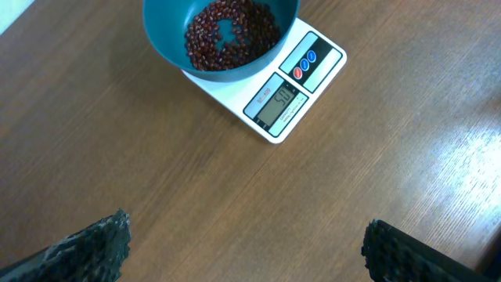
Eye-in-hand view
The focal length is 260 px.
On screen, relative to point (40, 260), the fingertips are higher.
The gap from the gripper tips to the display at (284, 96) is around 9.8 inches.
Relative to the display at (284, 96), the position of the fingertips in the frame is lower.
